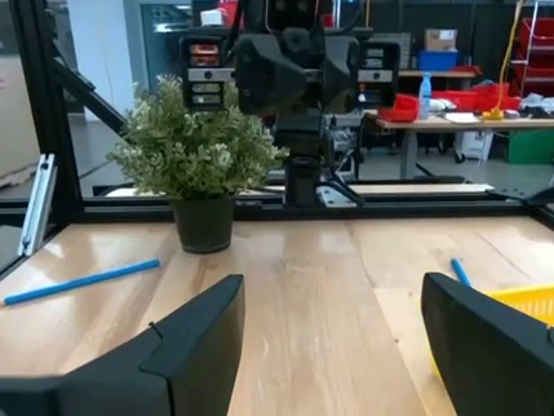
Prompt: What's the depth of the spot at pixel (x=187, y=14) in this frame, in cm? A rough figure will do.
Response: 469

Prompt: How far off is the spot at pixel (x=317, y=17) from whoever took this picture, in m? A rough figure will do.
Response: 0.35

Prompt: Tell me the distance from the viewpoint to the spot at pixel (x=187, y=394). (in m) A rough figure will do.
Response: 0.06

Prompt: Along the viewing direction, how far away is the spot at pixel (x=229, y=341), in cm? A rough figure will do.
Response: 9

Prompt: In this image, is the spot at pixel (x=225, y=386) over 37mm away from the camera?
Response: Yes

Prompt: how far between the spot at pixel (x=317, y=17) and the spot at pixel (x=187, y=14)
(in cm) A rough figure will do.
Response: 487

